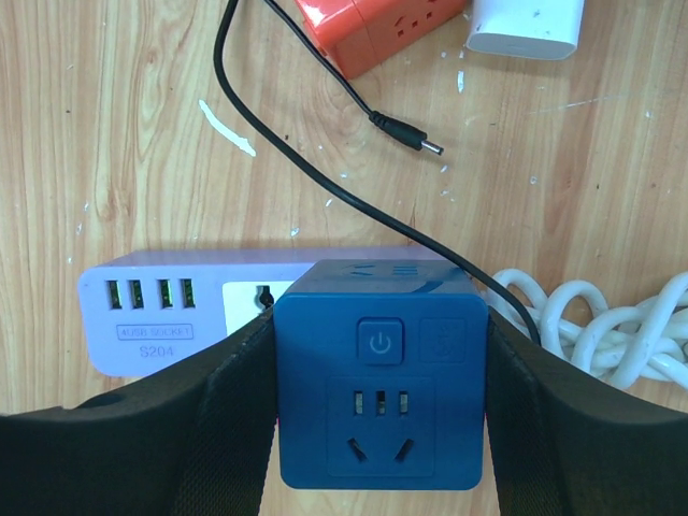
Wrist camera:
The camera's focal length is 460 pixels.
Q1. Euclidean distance to the gripper's fingertips: which is larger, that of the purple power strip seen at (167, 300) or that of the blue cube socket seen at (378, 321)? Name the object.
A1. the purple power strip

Q2. which direction does the small white adapter seen at (528, 29) need to go to line up with the gripper, right or left as seen in the picture?
A2. left

Q3. If the robot picked up the small white adapter seen at (528, 29) and carried it over to the blue cube socket seen at (378, 321), would it move up or down in the image?
A3. down

